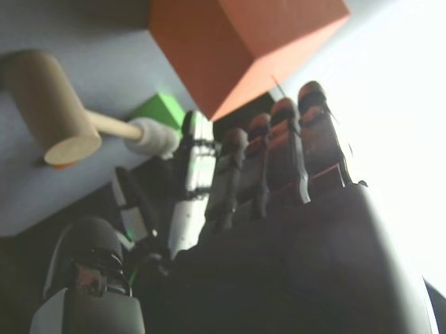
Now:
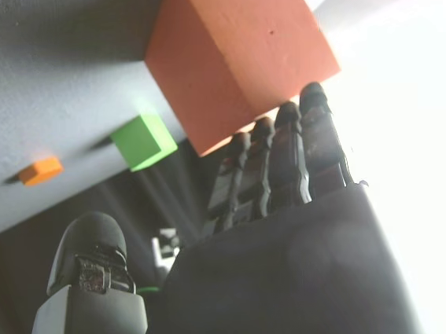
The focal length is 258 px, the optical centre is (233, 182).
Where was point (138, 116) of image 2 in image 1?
[156, 95]
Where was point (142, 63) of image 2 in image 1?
[147, 32]
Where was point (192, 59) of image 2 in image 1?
[190, 14]
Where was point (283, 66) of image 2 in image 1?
[283, 9]
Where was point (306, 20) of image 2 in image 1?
out of view
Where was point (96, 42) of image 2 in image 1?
[97, 7]
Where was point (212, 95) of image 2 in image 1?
[212, 49]
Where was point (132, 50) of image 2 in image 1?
[135, 17]
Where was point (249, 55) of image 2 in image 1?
out of view
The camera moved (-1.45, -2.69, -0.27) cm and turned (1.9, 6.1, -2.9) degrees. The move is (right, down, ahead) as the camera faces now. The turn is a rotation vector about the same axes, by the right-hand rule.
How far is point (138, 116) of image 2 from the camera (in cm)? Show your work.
Same point in image 1: (156, 95)
Lens distortion: small
Without the rotation = (156, 95) rotated by (-1.9, -6.1, 2.9) degrees = (131, 97)
Shift in y = 97 − 116 = -19 px
Pixels from centre = 97 − 182 = -85 px
Depth = (focal length × move down − pixels from centre × move ahead) / shift = (258 × (-2.69) − (-85) × (-0.27)) / (-19) = (-694.02 − 22.95) / (-19) = -716.97 / (-19) = 37.7 cm
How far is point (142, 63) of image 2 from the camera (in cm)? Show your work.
Same point in image 1: (147, 32)
Lens distortion: small
Without the rotation = (147, 32) rotated by (-1.9, -6.1, 2.9) degrees = (125, 33)
Shift in y = 33 − 63 = -30 px
Pixels from centre = 33 − 182 = -149 px
Depth = (focal length × move down − pixels from centre × move ahead) / shift = (258 × (-2.69) − (-149) × (-0.27)) / (-30) = (-694.02 − 40.23) / (-30) = -734.25 / (-30) = 24.5 cm
